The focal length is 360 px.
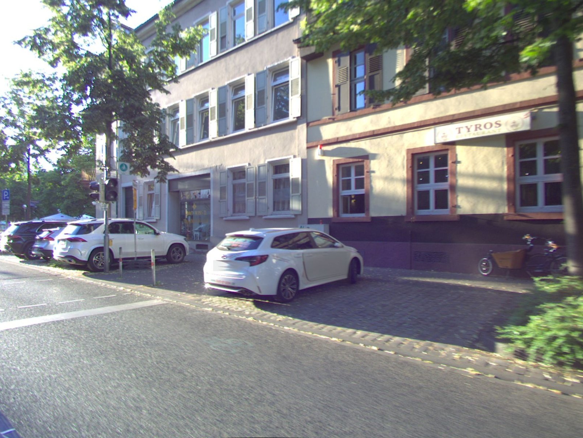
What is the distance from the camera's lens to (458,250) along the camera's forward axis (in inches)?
431

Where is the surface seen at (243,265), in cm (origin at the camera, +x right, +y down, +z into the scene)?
(-90, 85, 674)

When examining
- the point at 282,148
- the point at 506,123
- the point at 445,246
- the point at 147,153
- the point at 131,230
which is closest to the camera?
the point at 506,123

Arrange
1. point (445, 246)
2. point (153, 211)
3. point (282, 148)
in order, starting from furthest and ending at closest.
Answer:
point (153, 211)
point (282, 148)
point (445, 246)

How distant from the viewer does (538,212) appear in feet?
32.2

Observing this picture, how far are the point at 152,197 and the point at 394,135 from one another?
15.6 metres

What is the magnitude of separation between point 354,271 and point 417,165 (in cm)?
473

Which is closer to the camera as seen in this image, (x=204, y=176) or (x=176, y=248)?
(x=176, y=248)

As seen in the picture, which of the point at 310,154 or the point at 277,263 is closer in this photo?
the point at 277,263

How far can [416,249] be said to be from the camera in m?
11.7

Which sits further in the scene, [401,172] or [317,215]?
[317,215]

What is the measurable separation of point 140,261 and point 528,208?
37.9 ft

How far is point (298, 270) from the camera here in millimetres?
7462

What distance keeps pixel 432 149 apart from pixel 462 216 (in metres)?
2.16

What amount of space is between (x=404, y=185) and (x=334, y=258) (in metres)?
4.74

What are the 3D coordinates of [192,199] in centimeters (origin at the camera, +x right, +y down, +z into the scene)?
(-526, -101, 1891)

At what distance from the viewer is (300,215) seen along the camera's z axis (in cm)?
1445

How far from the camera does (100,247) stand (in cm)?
1204

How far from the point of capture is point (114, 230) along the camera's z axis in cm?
1222

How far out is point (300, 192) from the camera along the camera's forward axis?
14.4 metres

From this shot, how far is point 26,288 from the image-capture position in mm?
8711

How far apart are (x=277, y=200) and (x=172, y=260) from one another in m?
5.00

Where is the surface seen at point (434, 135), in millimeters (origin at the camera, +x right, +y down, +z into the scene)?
(4343, -2471, 11443)
